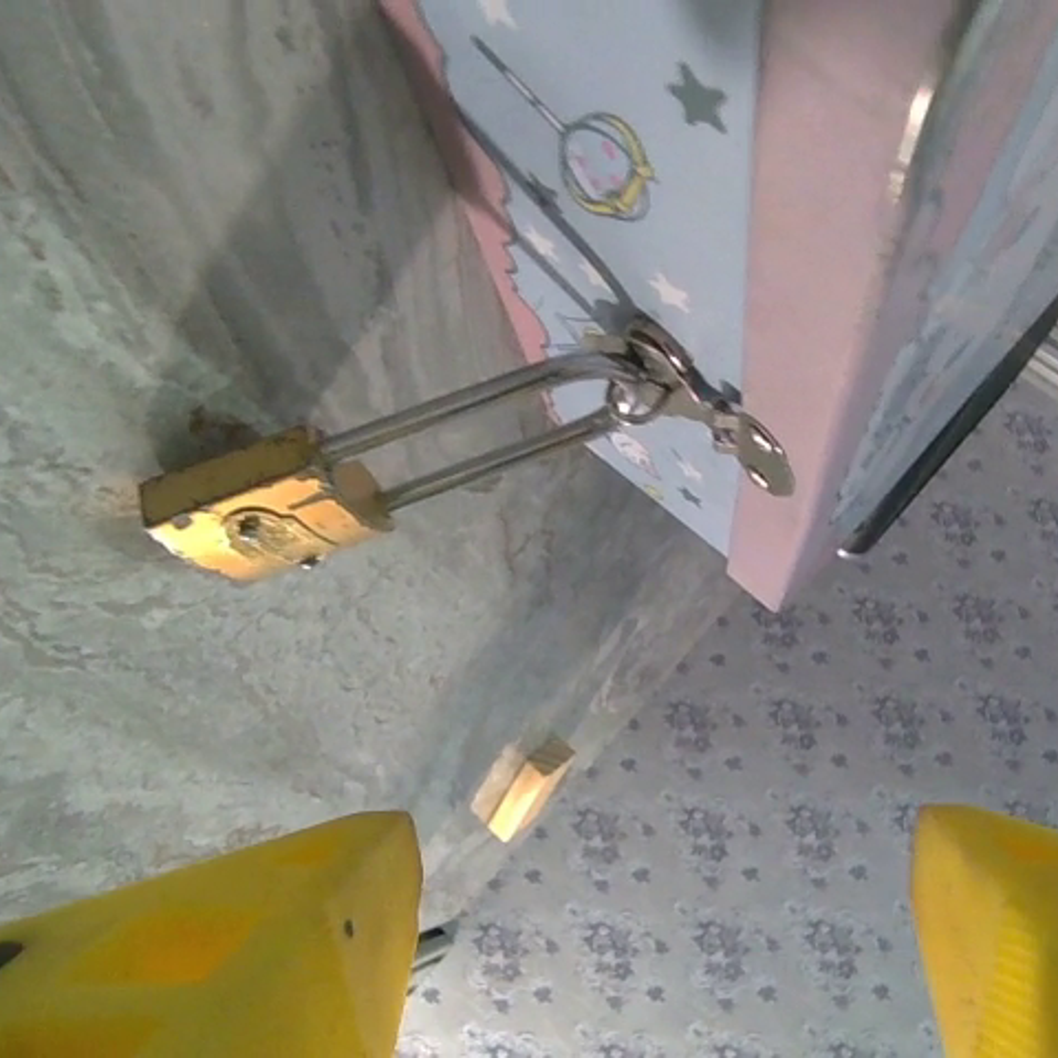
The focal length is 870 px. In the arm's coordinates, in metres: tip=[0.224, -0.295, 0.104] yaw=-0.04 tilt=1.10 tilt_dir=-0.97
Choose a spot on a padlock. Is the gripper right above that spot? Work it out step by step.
Padlock: pixel (263, 512)
Spot straight below the gripper: (134, 385)
Gap right in the picture ≈ -0.001 m
Gap up in the picture ≈ -0.015 m
Picture right, in the arm's axes = (cos(yaw), sin(yaw)) = (cos(-0.04), sin(-0.04)) = (0.999, -0.040)
Picture up, in the arm's axes = (-sin(yaw), cos(yaw)) = (0.040, 0.999)
Move = gap right × picture right + gap up × picture up = -0.001 × (0.999, -0.040) + (-0.015) × (0.040, 0.999) = (-0.002, -0.015) m
Target = tip + move = (0.224, -0.295) + (-0.002, -0.015) = (0.222, -0.310) m
Length of the move = √((-0.002)² + (-0.015)²) = 0.015 m
Lined up (within 0.02 m)? 0.015 < 0.02, so yes
